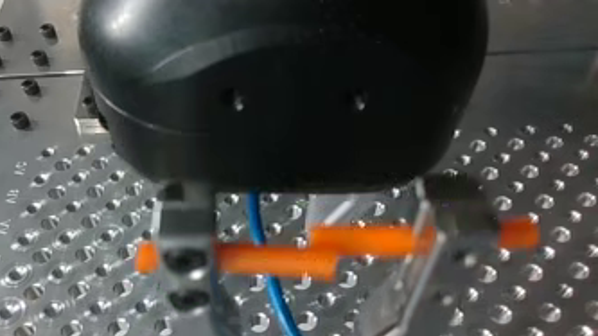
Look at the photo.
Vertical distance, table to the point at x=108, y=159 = 0.0 centimeters.
